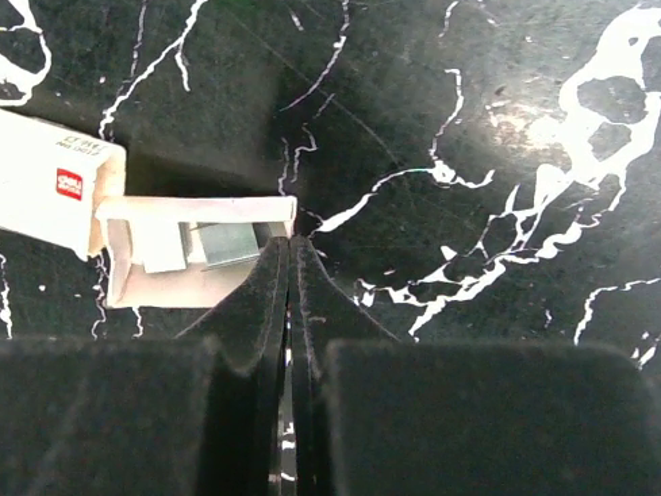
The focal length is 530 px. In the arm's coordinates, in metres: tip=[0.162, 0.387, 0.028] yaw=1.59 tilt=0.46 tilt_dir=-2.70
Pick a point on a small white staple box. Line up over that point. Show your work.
Small white staple box: at (34, 177)
Spot straight below the gripper: (297, 234)
Gap right in the image ≈ -0.069 m
Gap up in the image ≈ 0.022 m
Image right, in the arm's axes = (cos(yaw), sin(yaw)) = (cos(1.59), sin(1.59)) = (-0.019, 1.000)
Image up, in the arm's axes = (-sin(yaw), cos(yaw)) = (-1.000, -0.019)
Move = gap right × image right + gap up × image up = -0.069 × (-0.019, 1.000) + 0.022 × (-1.000, -0.019) = (-0.021, -0.069) m
Goal = tip + move = (0.162, 0.387) + (-0.021, -0.069) = (0.141, 0.318) m
Distance to move = √((-0.021)² + (-0.069)²) = 0.072 m
Lined up to begin with (within 0.02 m)? 0.072 ≥ 0.02, so no
